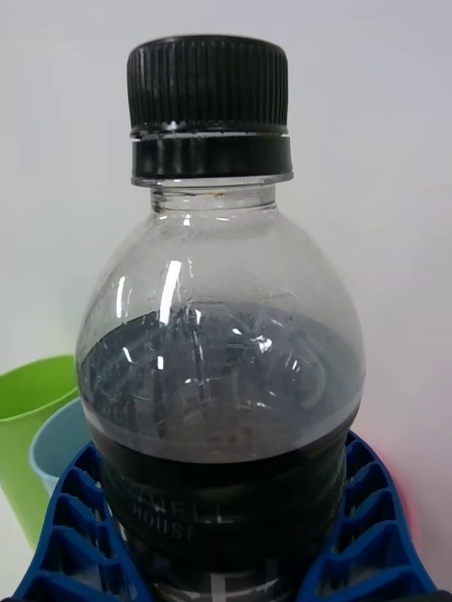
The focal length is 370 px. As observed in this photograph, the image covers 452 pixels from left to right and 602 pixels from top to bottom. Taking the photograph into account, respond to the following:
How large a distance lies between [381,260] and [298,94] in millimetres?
126

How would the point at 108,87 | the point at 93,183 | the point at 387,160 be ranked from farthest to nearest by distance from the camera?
1. the point at 93,183
2. the point at 108,87
3. the point at 387,160

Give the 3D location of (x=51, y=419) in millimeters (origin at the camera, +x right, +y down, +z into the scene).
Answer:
(-186, 127, 400)

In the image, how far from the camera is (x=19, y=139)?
46.5 centimetres

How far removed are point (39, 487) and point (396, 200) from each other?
0.507m

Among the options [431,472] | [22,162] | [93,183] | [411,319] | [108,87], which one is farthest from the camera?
[22,162]

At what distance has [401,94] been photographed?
0.213 meters

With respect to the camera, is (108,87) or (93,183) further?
(93,183)

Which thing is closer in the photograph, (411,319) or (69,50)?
(411,319)

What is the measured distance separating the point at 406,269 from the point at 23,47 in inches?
17.65

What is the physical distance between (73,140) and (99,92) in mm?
68

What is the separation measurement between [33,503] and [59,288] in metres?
0.287

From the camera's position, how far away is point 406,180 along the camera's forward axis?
8.96 inches

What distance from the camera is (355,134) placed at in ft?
0.772

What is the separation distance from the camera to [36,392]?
56.5 cm

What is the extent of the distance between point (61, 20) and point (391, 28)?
321mm

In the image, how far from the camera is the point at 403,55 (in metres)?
0.206

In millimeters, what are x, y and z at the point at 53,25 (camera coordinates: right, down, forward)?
(-169, -279, 367)

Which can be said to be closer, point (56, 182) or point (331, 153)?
point (331, 153)

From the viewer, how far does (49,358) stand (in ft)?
1.878

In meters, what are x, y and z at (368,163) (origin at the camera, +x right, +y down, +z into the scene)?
(0.094, -0.091, 0.237)

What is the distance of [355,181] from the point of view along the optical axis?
246 millimetres

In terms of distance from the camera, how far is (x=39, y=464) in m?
0.339
